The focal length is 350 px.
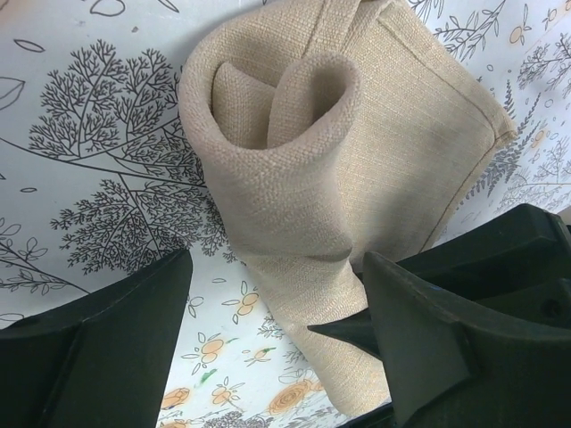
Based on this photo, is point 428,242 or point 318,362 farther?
point 428,242

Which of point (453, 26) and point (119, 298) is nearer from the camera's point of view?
point (119, 298)

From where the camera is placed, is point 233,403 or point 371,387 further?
point 233,403

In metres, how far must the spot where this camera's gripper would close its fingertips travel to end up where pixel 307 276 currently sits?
0.017

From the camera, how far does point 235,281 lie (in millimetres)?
176

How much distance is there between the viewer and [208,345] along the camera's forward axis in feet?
0.638

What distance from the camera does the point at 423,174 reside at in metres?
0.204

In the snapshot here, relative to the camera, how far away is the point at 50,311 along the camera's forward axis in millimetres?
83

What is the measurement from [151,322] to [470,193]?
0.763ft

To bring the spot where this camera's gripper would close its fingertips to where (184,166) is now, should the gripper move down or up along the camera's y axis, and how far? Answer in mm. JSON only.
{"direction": "up", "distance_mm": 37}

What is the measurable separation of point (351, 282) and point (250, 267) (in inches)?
2.04

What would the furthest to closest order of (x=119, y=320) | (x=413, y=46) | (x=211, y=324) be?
(x=211, y=324), (x=413, y=46), (x=119, y=320)

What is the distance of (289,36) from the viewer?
0.112 m

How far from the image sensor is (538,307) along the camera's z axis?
14.0cm

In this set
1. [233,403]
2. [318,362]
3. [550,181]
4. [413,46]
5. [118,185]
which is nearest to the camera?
[118,185]

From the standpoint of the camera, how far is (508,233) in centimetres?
16.1

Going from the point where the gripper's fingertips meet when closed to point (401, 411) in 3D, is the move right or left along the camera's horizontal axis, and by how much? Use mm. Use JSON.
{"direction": "right", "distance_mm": 38}

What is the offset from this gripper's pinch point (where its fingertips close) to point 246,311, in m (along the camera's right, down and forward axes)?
(-0.016, 0.034, 0.045)

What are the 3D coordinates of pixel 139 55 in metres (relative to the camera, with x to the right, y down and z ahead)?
(-0.041, -0.047, 0.101)

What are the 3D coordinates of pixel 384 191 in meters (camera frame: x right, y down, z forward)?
(0.059, -0.014, 0.195)

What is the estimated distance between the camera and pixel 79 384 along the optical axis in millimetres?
68

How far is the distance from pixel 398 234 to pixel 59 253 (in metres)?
0.188

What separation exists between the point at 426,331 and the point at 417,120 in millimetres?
123

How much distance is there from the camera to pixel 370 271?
0.446 ft

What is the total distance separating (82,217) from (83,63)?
0.050 metres

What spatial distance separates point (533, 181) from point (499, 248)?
18.0 cm

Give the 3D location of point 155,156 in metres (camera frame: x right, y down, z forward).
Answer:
(-0.042, -0.021, 0.120)
